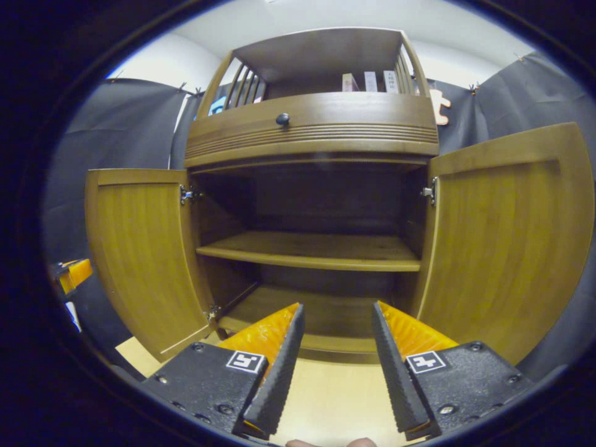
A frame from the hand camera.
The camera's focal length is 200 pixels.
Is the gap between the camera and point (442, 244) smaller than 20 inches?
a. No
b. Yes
b.
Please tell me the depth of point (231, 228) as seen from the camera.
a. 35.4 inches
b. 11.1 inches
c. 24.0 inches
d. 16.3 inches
c.
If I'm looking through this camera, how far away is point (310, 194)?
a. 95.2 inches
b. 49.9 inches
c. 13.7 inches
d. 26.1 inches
d.
